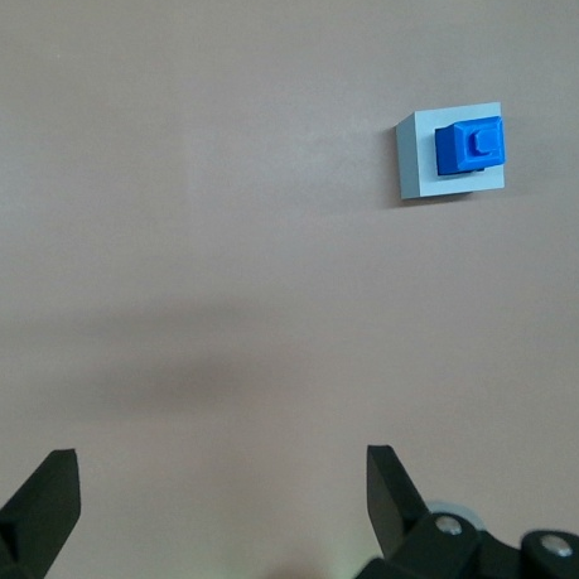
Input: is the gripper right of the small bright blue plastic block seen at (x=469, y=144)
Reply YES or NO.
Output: NO
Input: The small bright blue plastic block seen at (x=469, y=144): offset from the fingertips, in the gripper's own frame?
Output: 8.2 in right / 5.5 in up / 12.9 in forward
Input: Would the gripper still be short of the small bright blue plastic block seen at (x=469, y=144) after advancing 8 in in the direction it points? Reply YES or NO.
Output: YES
